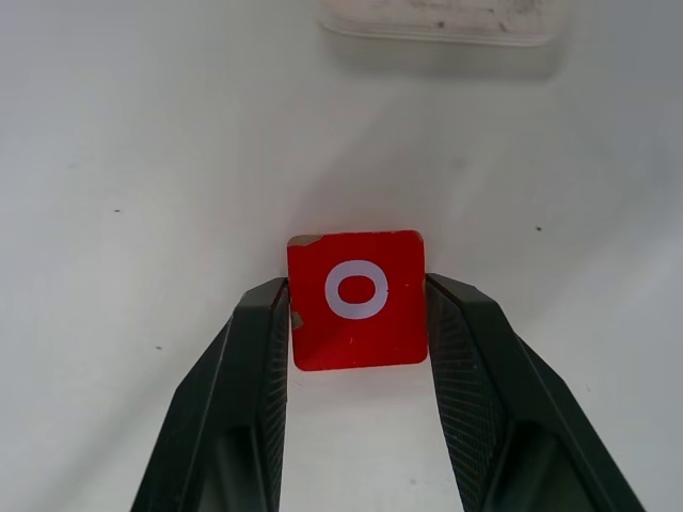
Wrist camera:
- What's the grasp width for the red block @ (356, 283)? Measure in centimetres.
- 3.0 cm
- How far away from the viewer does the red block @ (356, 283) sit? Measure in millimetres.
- 95 mm
